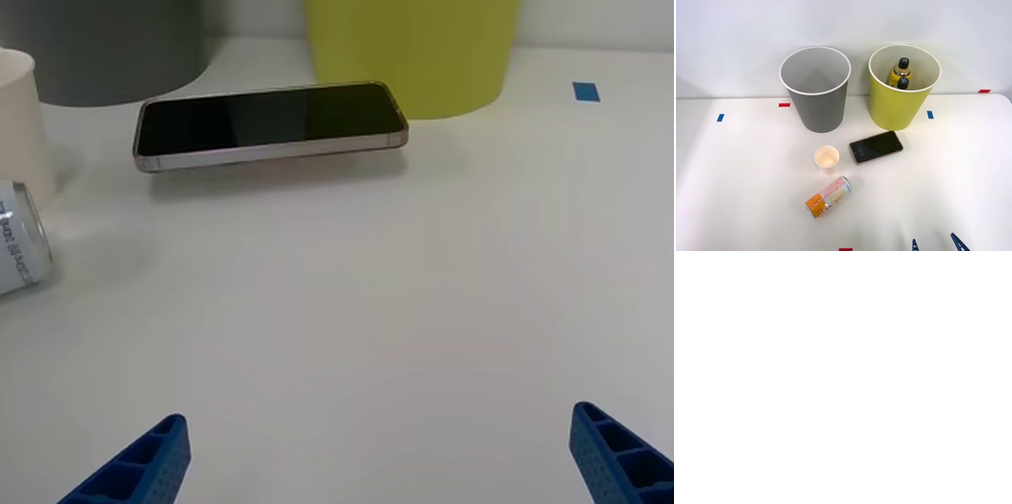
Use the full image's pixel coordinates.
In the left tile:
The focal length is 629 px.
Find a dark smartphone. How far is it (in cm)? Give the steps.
Pixel: (269, 124)
Endpoints: (134, 139), (399, 111)
Apparent size = sqrt((399 - 134)^2 + (139 - 111)^2) = 266 px
Actual size ≈ 16.1 cm
Distance = focal length * actual size / apparent size = 629 * 16.1 / 266 = 38.1 cm
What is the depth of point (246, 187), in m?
0.396
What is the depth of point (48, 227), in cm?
36.0
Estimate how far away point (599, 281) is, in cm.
32.3
